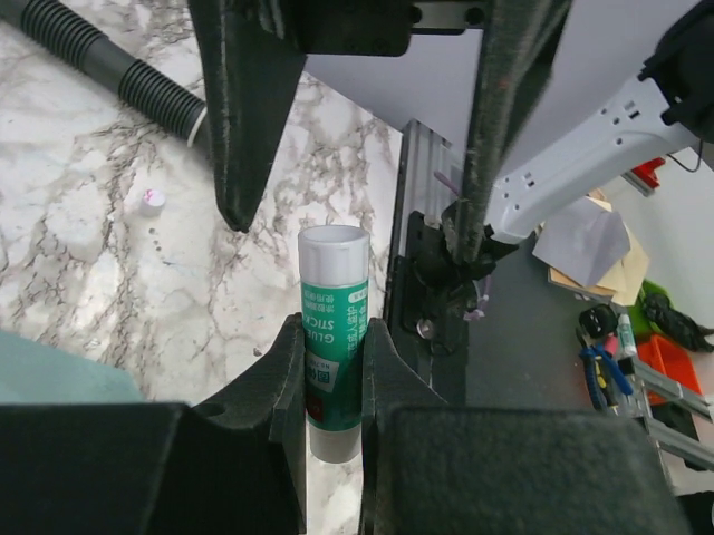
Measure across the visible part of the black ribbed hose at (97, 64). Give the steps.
Physical size: about 4.1 cm
Edge pixels: (89, 76), (112, 43)
Size in the image = sqrt((112 - 89)^2 + (76 - 43)^2) = 40 px
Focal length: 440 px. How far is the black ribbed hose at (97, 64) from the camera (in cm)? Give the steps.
Depth = focal length * physical size / size in the image = 440 * 4.1 / 40 = 45.1 cm
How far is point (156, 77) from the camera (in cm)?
44.9
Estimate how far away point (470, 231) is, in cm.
11.0
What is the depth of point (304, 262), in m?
0.119
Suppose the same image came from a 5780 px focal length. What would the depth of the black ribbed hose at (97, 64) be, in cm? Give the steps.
Depth = focal length * physical size / size in the image = 5780 * 4.1 / 40 = 592.4 cm
